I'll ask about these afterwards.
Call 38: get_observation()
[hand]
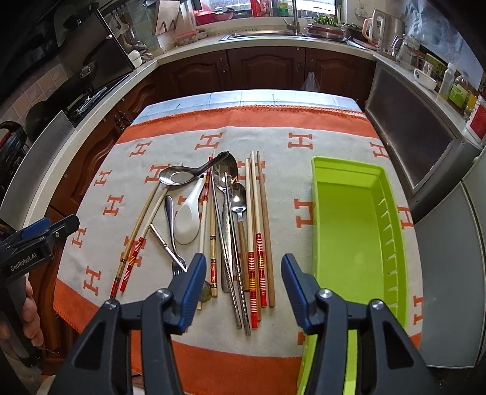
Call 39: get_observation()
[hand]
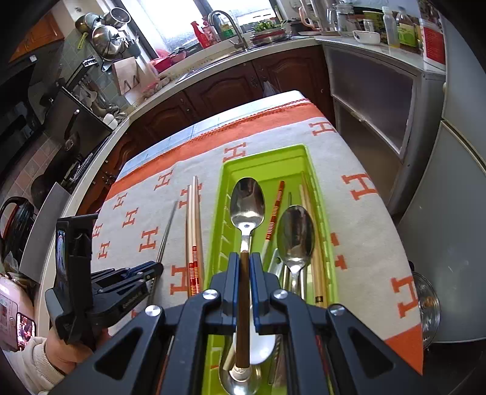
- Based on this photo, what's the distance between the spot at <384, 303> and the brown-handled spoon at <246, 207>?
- It's about 0.163 meters.
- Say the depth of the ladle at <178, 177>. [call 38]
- Close to 0.296 meters.
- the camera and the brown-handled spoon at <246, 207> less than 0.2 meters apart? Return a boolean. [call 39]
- true
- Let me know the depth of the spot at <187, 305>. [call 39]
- 0.070 meters.
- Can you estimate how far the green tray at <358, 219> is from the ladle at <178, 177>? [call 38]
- Looks like 0.288 meters.
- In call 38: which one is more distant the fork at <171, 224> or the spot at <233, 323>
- Farther: the fork at <171, 224>
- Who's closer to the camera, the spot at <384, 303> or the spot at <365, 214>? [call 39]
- Going with the spot at <384, 303>.
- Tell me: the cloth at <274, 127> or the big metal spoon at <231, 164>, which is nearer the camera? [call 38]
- The nearer one is the big metal spoon.
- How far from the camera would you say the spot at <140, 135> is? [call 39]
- That's 0.889 meters.
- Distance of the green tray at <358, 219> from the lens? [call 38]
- Looks like 0.224 meters.
